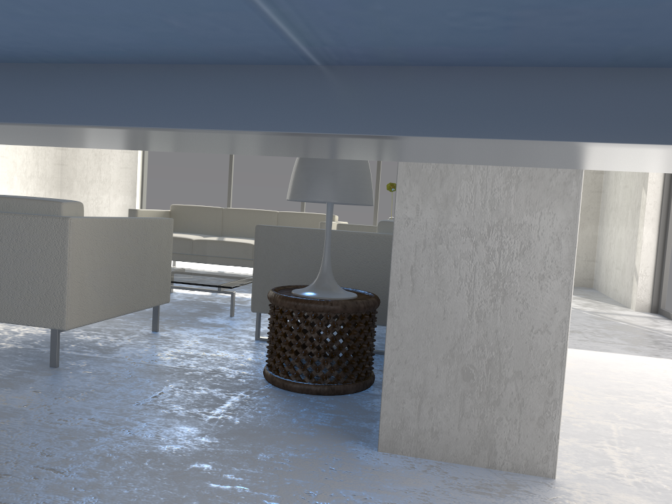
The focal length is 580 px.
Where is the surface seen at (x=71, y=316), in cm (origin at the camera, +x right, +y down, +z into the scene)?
(-103, 25, 226)

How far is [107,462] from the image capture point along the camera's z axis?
4.89 ft

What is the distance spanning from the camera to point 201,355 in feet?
8.56

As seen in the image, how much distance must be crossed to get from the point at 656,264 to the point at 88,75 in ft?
17.6

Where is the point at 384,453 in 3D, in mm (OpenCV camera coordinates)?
(138, 575, 1665)

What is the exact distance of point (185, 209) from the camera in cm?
580

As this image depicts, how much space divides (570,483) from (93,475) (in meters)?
1.22

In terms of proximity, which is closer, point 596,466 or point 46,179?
point 596,466

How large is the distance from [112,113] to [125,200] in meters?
8.10

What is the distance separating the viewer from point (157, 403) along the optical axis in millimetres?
1955

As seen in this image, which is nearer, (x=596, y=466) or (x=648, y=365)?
(x=596, y=466)

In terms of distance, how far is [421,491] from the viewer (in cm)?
144

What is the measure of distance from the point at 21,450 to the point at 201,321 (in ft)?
5.99

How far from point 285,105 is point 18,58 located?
0.52 feet

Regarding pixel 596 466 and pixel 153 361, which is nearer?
pixel 596 466

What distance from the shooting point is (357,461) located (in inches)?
62.8

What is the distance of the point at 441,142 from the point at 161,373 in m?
2.19

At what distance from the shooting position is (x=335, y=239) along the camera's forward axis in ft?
9.18

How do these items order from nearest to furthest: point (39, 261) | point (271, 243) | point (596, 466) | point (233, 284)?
point (596, 466) → point (39, 261) → point (271, 243) → point (233, 284)

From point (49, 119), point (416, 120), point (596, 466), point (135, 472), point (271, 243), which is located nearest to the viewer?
point (416, 120)

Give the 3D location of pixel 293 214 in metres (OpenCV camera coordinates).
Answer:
(-0.40, -0.36, 5.55)

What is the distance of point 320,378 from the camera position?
2158 mm

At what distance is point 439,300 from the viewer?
63.4 inches
